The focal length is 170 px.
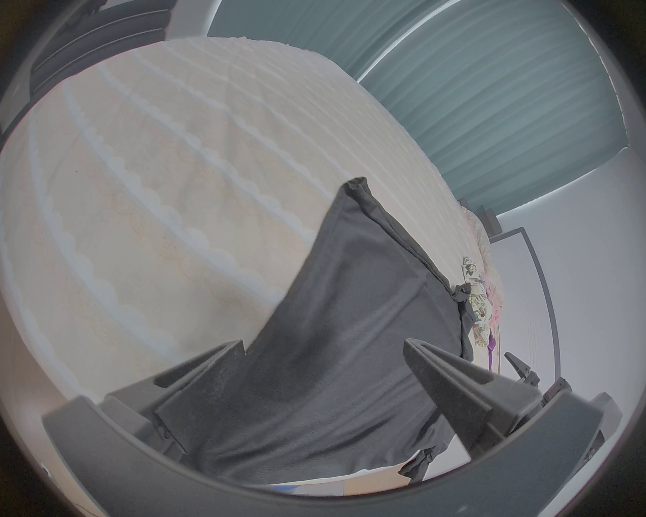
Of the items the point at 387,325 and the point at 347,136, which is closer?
the point at 387,325

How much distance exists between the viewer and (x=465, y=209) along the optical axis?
3.780 ft

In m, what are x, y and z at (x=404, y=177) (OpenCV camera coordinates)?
(0.244, -0.238, 0.456)

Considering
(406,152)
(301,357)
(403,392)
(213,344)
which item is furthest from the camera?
(406,152)

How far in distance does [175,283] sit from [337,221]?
17.8 cm

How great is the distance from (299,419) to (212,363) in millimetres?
103

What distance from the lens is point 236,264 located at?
135mm

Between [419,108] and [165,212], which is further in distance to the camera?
[419,108]

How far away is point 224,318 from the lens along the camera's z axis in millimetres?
117

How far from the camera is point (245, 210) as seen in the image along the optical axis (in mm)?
153

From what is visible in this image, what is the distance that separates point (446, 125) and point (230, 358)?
5.648ft

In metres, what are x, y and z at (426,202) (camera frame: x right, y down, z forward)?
(0.340, -0.183, 0.504)

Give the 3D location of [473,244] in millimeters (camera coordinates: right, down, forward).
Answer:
(950, -88, 879)

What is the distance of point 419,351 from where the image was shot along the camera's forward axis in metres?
0.073

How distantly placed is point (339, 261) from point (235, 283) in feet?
0.356

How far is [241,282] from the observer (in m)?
0.133

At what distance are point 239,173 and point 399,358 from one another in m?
0.298

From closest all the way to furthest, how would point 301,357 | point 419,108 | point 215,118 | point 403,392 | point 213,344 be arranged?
point 213,344 < point 301,357 < point 215,118 < point 403,392 < point 419,108

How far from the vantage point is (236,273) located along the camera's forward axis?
0.437ft

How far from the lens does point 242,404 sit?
93 millimetres

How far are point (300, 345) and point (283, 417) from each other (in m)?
0.061

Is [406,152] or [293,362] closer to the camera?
[293,362]

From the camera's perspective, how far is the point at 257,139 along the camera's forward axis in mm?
187
